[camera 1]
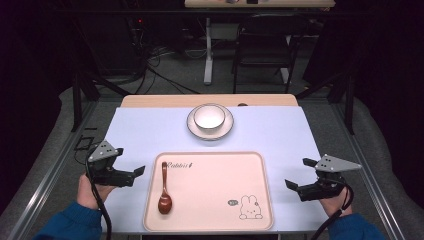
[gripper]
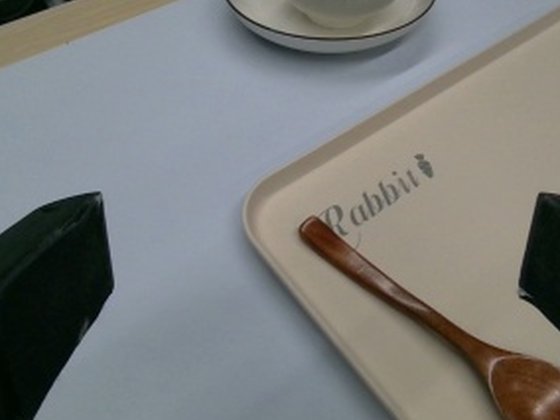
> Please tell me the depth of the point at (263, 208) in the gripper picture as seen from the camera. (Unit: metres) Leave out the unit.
0.258
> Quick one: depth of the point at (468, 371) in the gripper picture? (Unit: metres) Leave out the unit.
0.205
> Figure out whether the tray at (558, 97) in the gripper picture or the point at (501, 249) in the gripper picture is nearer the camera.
point at (501, 249) in the gripper picture
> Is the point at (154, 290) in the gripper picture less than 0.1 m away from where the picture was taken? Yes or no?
no
